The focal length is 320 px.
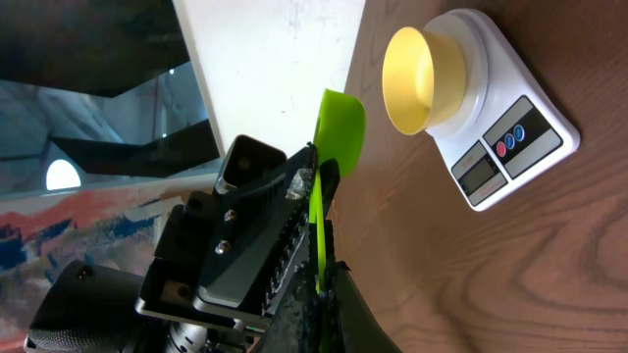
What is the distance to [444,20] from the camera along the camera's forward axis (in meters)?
0.350

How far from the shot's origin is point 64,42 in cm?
86.2

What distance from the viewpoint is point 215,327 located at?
16.1 centimetres

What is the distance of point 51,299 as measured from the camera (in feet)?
0.603

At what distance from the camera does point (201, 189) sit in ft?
3.767

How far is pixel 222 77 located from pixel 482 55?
0.586m

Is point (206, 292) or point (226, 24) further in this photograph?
point (226, 24)

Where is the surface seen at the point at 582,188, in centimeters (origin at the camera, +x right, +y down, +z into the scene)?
(22.9, 1.2, 26.5)

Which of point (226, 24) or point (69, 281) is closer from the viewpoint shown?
point (69, 281)

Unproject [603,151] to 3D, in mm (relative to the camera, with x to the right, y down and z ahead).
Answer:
(228, -18, 245)

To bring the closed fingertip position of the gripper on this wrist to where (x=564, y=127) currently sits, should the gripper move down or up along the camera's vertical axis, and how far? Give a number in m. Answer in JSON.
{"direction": "up", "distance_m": 0.073}

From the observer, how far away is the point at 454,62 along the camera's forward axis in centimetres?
31.7

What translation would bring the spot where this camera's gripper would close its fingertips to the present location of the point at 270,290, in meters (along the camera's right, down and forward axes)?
(-0.020, 0.023, 0.062)

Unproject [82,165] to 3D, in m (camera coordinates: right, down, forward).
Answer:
(-0.761, -0.031, 1.054)

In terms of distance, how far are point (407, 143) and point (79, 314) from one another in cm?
49.5

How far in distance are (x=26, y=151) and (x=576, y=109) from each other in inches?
89.45

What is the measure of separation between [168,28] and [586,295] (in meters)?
0.997

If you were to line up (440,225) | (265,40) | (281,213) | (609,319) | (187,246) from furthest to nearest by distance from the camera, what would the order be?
(265,40) → (440,225) → (609,319) → (187,246) → (281,213)

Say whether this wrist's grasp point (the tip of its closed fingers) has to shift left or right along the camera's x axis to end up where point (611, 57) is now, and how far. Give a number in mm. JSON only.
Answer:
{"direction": "right", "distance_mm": 221}

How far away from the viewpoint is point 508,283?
36.4 cm

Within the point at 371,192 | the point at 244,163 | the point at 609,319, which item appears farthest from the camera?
the point at 371,192

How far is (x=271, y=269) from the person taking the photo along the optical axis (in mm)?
161

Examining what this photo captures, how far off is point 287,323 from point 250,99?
0.810 metres

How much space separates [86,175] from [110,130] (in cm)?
94.6

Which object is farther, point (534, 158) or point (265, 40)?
point (265, 40)

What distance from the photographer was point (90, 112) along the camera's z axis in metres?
1.804

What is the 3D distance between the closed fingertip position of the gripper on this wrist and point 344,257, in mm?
1026
